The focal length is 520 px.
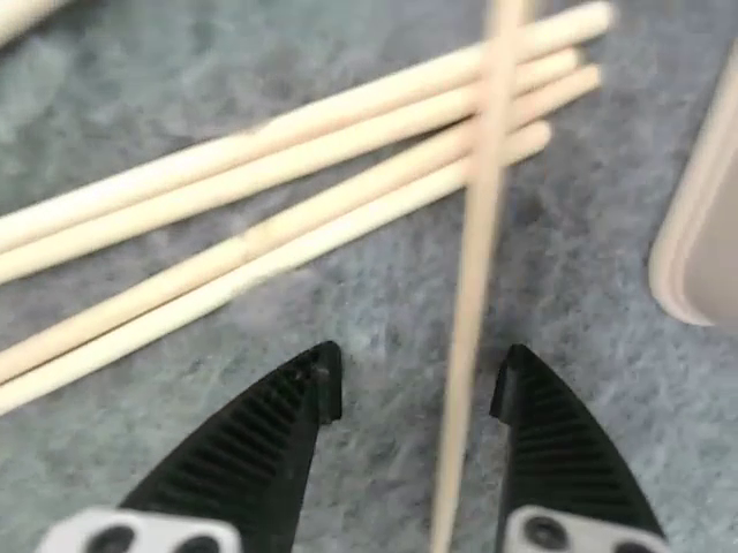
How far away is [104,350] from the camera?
0.335 ft

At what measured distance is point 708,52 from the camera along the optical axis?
0.325 ft

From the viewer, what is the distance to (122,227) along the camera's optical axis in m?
0.093

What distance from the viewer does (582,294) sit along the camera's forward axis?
0.120m

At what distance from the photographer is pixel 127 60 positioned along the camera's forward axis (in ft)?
0.277

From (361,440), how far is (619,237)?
0.077m

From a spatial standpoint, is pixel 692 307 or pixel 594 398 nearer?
pixel 692 307

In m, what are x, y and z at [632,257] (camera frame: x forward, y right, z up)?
(0.118, 0.057, 0.004)

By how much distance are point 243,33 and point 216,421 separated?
0.224 feet

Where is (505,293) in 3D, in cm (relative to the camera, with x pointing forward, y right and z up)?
(11.7, 2.8, -0.4)

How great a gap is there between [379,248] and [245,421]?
0.140ft

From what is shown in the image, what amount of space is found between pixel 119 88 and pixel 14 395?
0.213ft

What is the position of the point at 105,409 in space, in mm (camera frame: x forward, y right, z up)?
(113, -60, -29)

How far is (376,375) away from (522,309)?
0.037m

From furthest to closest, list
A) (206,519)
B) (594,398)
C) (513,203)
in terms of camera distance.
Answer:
(594,398)
(513,203)
(206,519)

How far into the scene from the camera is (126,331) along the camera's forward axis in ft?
0.333

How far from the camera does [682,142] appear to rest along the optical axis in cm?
10.7

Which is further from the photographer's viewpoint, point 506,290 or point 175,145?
point 506,290

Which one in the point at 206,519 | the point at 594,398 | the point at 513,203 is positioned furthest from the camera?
the point at 594,398

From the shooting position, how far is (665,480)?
155mm

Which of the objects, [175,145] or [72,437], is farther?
[72,437]

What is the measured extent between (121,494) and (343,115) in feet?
0.338

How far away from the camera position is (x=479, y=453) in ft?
0.451
